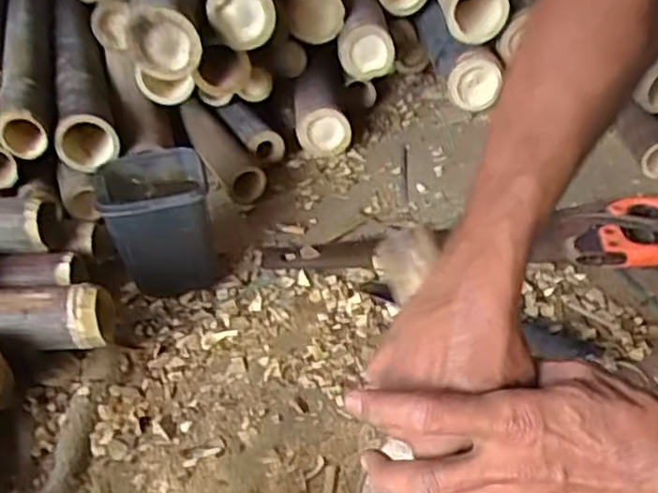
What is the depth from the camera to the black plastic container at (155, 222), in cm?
75.9
